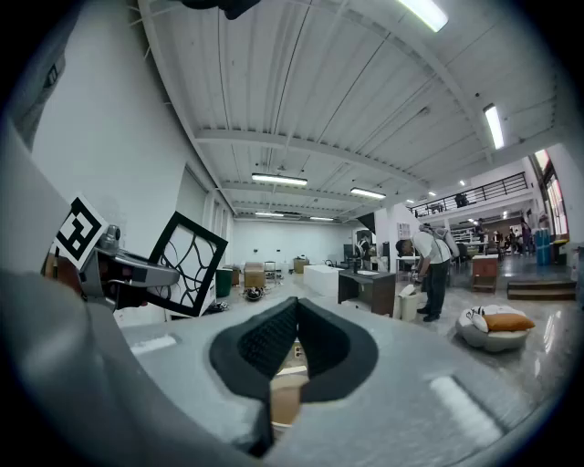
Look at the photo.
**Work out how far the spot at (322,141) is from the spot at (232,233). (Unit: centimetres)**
457

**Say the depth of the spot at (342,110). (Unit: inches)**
60

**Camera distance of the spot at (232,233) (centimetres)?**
520

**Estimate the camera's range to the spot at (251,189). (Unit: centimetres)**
374

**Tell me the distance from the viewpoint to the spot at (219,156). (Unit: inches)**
97

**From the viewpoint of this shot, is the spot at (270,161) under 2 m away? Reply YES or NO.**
NO.

